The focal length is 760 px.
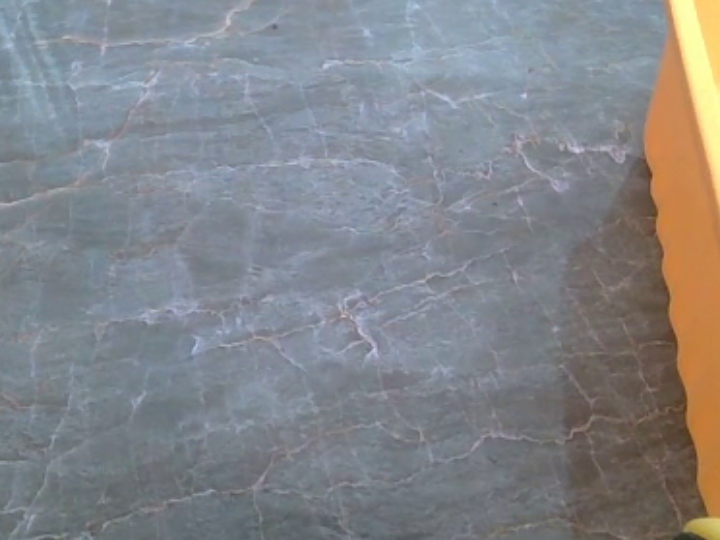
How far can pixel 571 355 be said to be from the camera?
20.6 centimetres

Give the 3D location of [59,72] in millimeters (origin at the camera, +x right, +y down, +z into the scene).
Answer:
(-119, -78, 290)

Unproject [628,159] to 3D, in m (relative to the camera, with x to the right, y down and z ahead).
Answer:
(0.086, -0.036, 0.256)

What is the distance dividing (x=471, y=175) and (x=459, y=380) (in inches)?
3.09

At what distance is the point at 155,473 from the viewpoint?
0.599ft

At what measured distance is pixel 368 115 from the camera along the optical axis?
0.271 metres

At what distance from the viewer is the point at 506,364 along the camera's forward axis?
0.204 meters

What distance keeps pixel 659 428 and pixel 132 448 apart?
130mm

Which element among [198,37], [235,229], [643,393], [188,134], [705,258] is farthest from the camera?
[198,37]

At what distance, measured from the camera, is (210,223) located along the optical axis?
23.7cm

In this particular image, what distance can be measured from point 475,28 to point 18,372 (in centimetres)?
21.3

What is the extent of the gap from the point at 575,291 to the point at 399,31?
13.8 cm

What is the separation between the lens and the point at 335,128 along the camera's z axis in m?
0.266

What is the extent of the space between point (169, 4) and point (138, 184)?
0.368ft

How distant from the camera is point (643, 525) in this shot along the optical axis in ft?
0.580

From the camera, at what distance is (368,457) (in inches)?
7.34

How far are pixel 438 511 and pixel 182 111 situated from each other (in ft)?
0.558

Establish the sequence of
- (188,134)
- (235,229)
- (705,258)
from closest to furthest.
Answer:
(705,258) < (235,229) < (188,134)

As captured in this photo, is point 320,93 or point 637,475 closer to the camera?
point 637,475

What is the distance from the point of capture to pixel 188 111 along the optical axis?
274 millimetres

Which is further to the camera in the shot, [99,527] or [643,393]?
[643,393]

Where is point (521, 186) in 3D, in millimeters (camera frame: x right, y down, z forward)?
(51, -26, 248)

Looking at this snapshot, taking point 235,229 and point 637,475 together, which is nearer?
point 637,475
